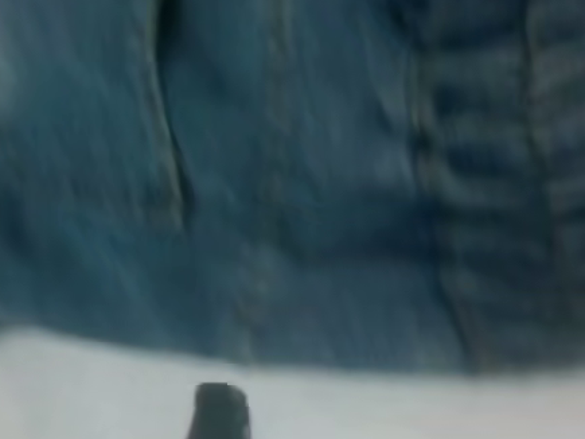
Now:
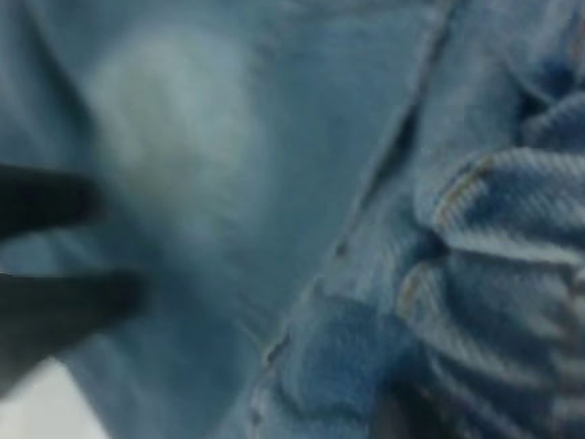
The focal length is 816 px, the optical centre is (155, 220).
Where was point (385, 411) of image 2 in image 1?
on the gripper
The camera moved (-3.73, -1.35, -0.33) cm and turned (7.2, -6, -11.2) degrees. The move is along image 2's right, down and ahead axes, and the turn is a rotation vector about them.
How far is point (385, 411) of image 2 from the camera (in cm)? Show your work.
Match in image 1: it moves with the camera, so can't triangulate
Depth by eye ~ 11.7 cm
